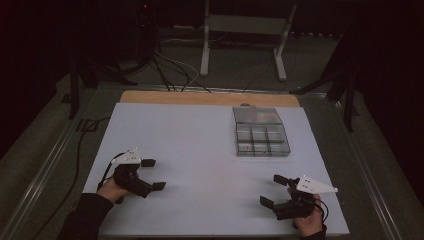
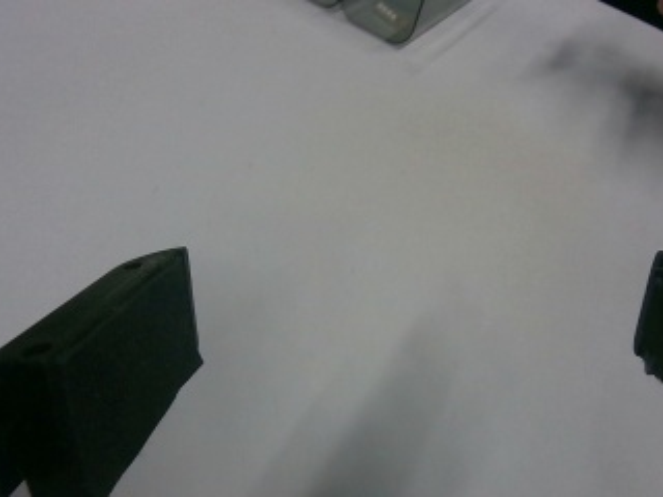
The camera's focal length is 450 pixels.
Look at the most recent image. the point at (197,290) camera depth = 175 millimeters
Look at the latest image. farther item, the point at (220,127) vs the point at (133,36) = the point at (133,36)
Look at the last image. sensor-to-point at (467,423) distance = 159 millimeters
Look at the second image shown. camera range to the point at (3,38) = 248 millimeters
